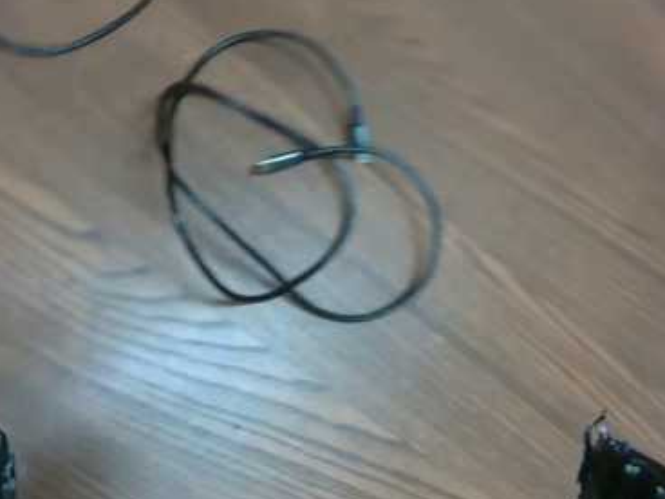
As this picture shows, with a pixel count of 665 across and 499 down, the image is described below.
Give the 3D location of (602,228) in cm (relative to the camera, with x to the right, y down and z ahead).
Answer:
(24.0, -1.8, 53.4)

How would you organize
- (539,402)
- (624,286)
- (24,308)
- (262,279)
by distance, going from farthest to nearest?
(624,286), (539,402), (262,279), (24,308)

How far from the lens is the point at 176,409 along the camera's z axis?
1.184 ft

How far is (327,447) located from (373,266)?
0.132 m

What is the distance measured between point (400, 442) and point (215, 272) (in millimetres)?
177

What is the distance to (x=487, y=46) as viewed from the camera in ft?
1.710

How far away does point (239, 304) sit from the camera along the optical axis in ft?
1.277

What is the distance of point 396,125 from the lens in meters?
0.467

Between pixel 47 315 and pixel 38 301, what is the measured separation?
0.033 ft

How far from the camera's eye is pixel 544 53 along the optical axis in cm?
54.7

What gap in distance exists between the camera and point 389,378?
42.3 cm

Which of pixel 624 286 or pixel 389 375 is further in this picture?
pixel 624 286

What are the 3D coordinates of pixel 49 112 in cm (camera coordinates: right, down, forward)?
(-17.9, -8.6, 36.4)

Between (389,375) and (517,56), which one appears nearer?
(389,375)

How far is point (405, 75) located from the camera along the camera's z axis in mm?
480

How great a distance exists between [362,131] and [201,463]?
0.260 m

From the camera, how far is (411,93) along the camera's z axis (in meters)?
0.478

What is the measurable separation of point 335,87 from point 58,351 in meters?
0.271

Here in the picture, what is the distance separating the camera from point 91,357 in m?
0.347

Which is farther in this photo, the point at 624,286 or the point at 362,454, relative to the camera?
the point at 624,286

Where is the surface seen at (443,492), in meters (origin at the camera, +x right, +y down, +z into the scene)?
(0.080, 0.175, 0.423)

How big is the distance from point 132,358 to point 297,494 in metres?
0.139

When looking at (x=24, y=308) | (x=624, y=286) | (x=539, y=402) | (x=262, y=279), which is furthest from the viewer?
(x=624, y=286)
